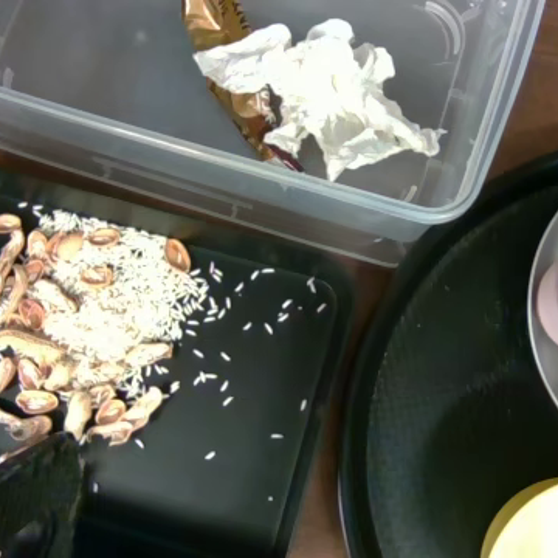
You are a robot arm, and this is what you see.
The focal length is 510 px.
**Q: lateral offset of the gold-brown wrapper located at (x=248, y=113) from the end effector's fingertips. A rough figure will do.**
Roughly 2 inches to the left for the gold-brown wrapper located at (x=248, y=113).

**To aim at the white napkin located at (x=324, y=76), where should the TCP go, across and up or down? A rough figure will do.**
Roughly 0 inches to the left and 2 inches up.

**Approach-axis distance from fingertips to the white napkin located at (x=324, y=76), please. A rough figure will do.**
Roughly 9 inches.

